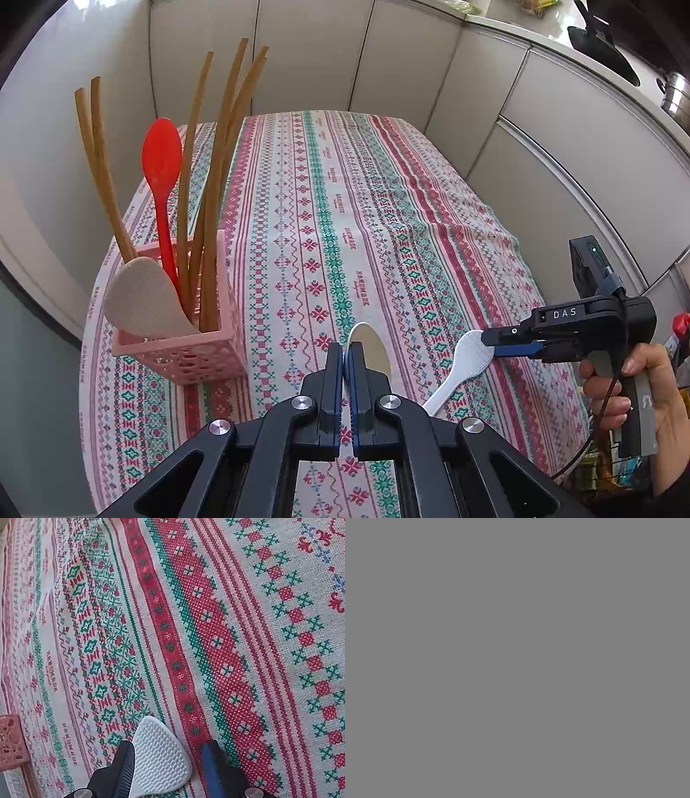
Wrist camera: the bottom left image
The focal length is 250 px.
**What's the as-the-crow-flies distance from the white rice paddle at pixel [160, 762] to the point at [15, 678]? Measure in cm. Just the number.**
25.8

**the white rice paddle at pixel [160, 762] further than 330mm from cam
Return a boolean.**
false

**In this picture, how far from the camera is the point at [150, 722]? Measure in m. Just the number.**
0.142

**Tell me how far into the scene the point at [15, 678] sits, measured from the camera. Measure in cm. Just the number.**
28.7

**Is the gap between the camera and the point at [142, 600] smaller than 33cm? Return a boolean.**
true

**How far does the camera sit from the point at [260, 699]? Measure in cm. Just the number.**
10.9

